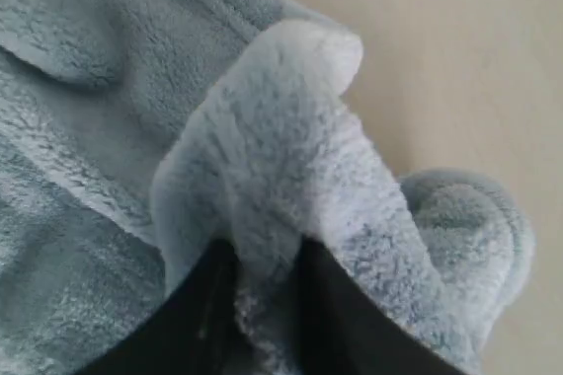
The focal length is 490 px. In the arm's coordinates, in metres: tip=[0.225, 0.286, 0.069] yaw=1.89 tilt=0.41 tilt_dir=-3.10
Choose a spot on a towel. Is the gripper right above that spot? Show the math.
Towel: at (100, 36)
Where the gripper would land: (268, 275)
Error right in the picture ≈ -0.058 m
Error up in the picture ≈ 0.076 m
Picture right, in the arm's axes = (cos(yaw), sin(yaw)) = (cos(1.89), sin(1.89)) = (-0.314, 0.949)
Picture up, in the arm's axes = (-sin(yaw), cos(yaw)) = (-0.949, -0.314)
Move = error right · picture right + error up · picture up = -0.058 · (-0.314, 0.949) + 0.076 · (-0.949, -0.314) = (-0.054, -0.079) m
Target = tip + move = (0.225, 0.286) + (-0.054, -0.079) = (0.171, 0.207) m
Distance to move = √((-0.054)² + (-0.079)²) = 0.096 m
Lined up (within 0.02 m)? 0.096 ≥ 0.02, so no
